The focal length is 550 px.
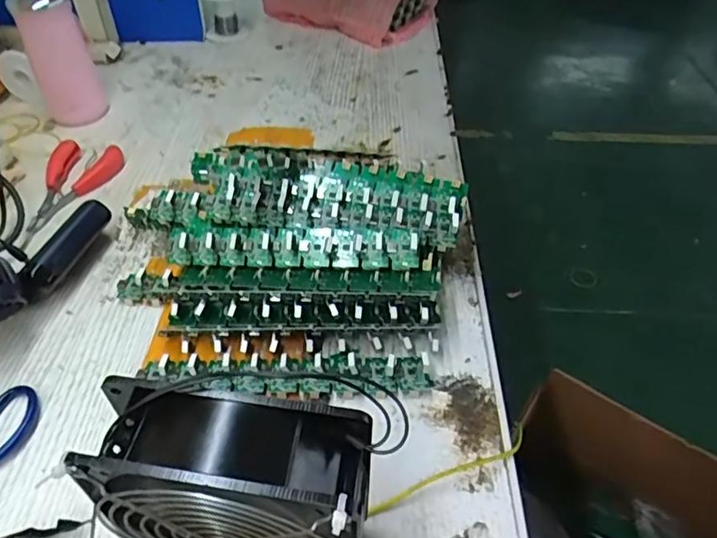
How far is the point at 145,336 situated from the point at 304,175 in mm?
173

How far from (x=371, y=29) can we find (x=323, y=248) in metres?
0.404

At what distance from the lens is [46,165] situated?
0.523m

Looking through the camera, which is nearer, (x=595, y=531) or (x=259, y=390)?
(x=259, y=390)

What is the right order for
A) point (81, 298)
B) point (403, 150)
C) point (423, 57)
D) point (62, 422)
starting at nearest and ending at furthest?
point (62, 422)
point (81, 298)
point (403, 150)
point (423, 57)

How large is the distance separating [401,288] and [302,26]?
0.511 metres

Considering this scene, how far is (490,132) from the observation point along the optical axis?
1.761 meters

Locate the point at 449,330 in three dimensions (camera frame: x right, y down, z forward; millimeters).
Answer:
(66, 44, 415)

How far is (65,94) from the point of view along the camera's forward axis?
57.1 cm

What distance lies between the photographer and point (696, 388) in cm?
118.9

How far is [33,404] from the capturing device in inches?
14.36

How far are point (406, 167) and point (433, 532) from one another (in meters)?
0.333

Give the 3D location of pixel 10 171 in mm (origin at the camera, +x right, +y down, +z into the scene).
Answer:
(-355, -99, 537)

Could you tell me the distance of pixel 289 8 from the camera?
744mm

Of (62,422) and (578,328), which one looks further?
(578,328)

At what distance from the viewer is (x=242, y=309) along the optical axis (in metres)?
0.406

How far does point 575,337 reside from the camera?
1.271 metres

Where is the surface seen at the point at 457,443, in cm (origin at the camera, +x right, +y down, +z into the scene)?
(6.1, 10.7, 35.7)

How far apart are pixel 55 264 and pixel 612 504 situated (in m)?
0.853

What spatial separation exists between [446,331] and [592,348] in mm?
963

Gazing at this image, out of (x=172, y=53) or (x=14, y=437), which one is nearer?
(x=14, y=437)

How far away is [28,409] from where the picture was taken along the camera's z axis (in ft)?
1.186

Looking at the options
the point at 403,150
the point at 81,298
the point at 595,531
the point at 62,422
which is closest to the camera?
the point at 62,422
